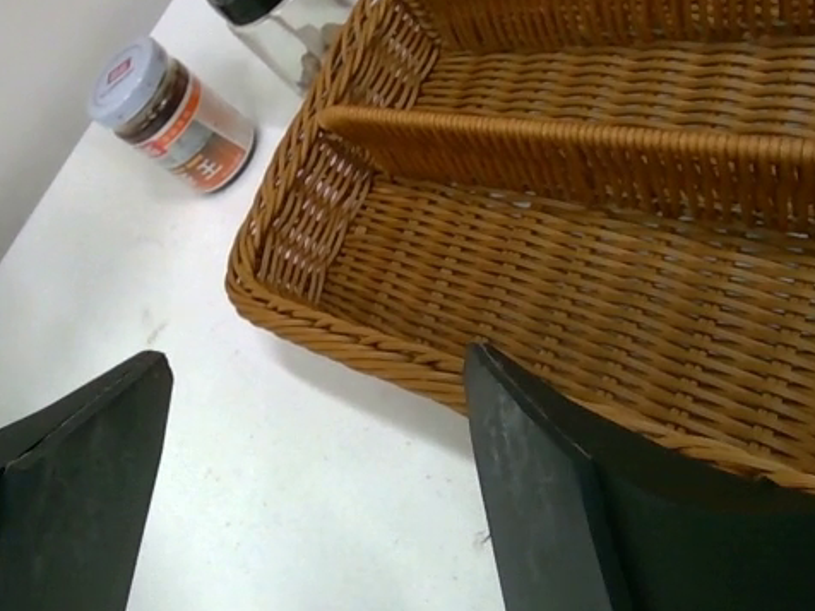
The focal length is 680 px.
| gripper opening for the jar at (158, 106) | 0.057 m. |
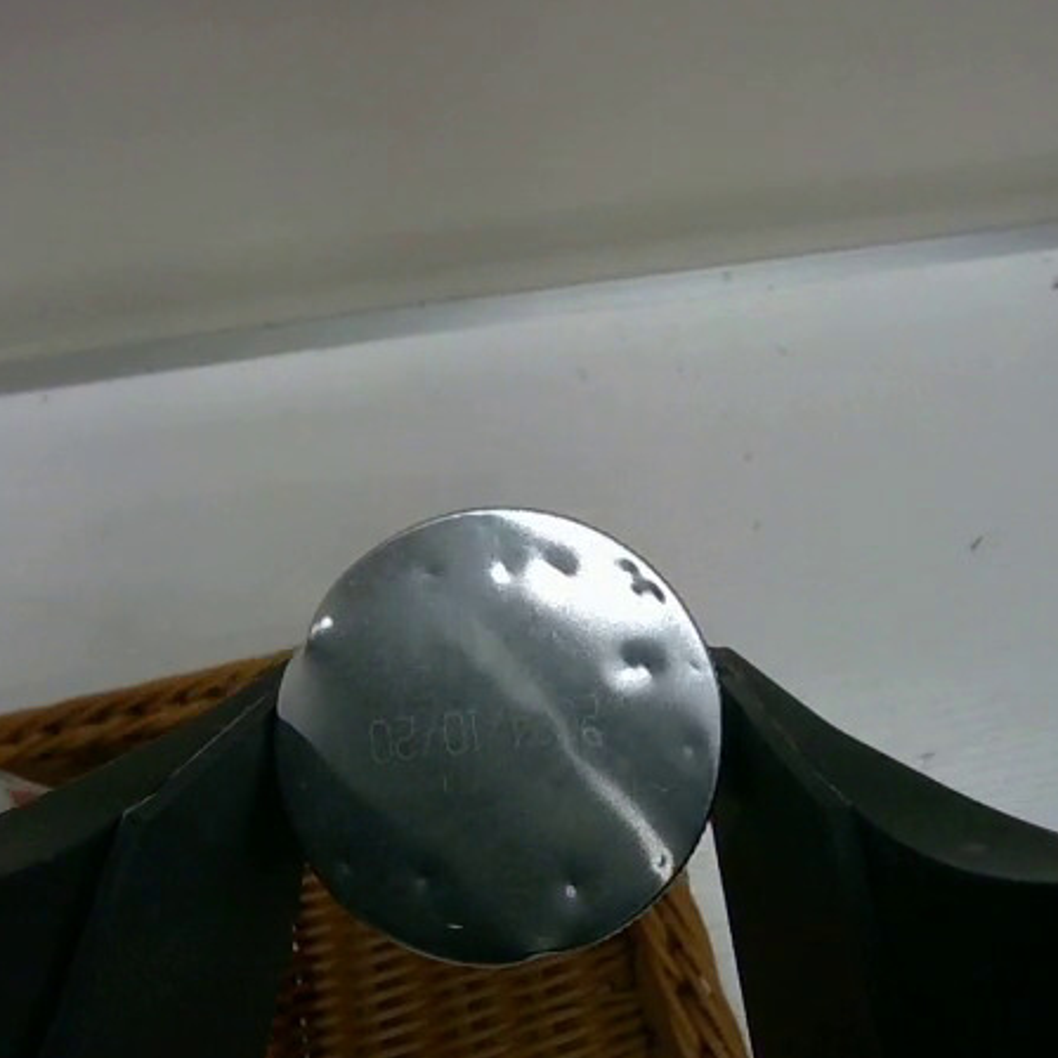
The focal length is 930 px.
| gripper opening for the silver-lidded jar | 0.055 m. |
